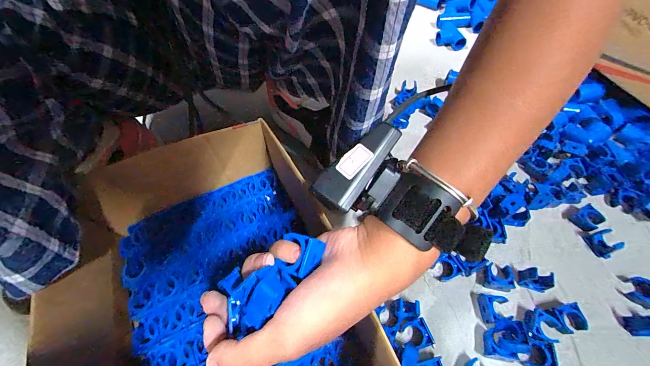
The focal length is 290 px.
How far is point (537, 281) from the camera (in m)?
0.306
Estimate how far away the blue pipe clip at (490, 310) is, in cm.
30.5
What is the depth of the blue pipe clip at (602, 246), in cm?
33.3
